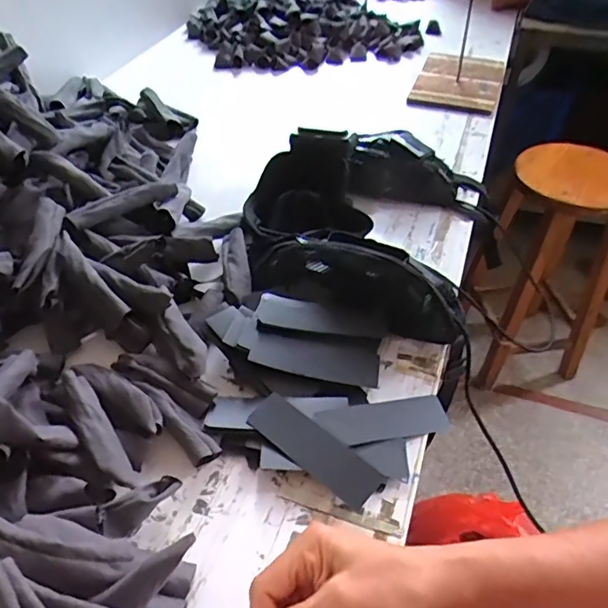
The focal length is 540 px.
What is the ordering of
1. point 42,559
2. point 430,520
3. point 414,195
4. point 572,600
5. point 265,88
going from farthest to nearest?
point 265,88, point 430,520, point 414,195, point 42,559, point 572,600

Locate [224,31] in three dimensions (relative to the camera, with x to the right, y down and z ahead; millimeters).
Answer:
(-200, -690, 1365)

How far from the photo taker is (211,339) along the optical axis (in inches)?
24.81

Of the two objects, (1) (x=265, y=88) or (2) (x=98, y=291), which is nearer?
(2) (x=98, y=291)

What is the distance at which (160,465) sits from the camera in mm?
561

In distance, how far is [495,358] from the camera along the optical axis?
4.924 feet

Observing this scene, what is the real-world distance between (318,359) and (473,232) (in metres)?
0.40

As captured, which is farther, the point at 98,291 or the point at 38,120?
the point at 38,120

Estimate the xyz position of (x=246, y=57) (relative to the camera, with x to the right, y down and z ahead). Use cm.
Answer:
(-13.7, -58.2, 127.8)

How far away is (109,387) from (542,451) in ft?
4.08

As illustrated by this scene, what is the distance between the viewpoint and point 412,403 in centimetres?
61.4

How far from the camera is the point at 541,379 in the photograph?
5.202 ft

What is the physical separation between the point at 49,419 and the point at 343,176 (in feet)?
1.83

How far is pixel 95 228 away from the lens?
73.5 centimetres

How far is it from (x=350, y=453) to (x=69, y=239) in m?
0.43

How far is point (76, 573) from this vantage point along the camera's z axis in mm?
415

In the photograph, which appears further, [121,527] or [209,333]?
[209,333]

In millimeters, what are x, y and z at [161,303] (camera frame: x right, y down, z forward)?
(-167, 0, 630)

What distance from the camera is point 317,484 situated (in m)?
0.54

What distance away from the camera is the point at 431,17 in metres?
1.42

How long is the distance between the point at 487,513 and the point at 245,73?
3.588 ft

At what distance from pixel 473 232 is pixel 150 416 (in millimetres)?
585

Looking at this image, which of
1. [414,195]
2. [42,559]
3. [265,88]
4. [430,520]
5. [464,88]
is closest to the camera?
[42,559]
